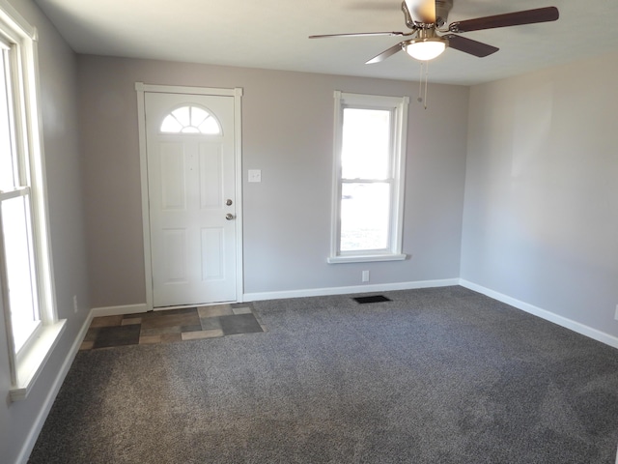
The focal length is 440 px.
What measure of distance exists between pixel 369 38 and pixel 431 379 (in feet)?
7.82

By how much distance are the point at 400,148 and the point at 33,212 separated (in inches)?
137

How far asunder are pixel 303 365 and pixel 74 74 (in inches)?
116

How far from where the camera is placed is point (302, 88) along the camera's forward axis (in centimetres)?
428

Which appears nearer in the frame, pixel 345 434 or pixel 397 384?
pixel 345 434

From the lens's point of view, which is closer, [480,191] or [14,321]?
[14,321]

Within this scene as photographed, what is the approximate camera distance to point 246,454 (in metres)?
2.10

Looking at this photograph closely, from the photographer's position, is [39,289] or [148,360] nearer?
[39,289]

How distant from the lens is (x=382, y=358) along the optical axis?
318 centimetres

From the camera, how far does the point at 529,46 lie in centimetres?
323

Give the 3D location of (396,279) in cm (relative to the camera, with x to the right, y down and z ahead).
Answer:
(99, 54, 493)

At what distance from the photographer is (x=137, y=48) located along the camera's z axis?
11.4 feet

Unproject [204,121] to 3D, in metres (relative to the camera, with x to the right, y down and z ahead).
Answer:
(-0.97, -1.03, 4.05)

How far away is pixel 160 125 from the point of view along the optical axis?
3938mm

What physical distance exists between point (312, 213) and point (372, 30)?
1.97m

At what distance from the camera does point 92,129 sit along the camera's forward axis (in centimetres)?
375

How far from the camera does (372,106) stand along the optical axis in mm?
4602

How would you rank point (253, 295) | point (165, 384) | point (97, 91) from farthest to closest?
point (253, 295), point (97, 91), point (165, 384)

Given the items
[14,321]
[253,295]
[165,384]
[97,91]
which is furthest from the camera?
[253,295]

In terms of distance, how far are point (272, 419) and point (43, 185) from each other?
1832 millimetres

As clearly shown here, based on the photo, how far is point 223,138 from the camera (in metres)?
4.11

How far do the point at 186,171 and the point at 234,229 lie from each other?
2.31ft

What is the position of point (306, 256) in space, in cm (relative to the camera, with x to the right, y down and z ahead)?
(-3, 26, 455)
